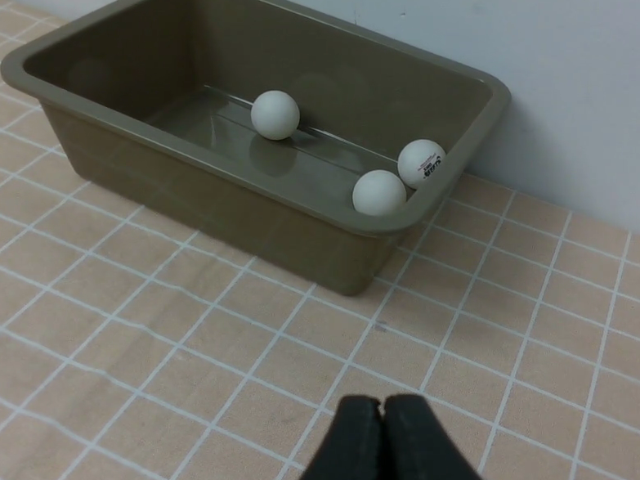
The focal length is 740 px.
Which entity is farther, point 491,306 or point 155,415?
point 491,306

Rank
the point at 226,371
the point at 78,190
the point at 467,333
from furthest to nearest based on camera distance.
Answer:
the point at 78,190 → the point at 467,333 → the point at 226,371

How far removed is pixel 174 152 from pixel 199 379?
0.451 feet

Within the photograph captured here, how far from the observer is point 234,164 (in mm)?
453

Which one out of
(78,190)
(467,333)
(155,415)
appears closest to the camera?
(155,415)

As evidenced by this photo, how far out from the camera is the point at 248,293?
0.497 m

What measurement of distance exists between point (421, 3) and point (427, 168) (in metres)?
0.128

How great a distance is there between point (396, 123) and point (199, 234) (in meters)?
0.192

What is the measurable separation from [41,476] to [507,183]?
423 mm

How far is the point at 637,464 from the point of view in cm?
41.9

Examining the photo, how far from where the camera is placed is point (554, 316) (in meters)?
0.508

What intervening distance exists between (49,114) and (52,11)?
30.0 cm

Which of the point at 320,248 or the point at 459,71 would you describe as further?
the point at 459,71

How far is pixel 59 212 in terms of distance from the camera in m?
0.542

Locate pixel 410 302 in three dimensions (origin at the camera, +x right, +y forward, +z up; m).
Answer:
(0.062, 0.504, -0.043)

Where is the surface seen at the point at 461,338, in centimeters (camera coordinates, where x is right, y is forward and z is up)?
(9.3, 48.3, -6.5)

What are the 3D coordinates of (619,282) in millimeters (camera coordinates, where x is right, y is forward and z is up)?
(223, 543, -32)

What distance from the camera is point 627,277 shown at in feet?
1.795

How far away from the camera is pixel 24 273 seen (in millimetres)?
491

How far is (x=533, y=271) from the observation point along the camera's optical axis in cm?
54.2

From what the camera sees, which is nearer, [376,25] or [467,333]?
[467,333]

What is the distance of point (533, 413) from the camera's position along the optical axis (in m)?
0.442

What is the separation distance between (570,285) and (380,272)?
14.1cm
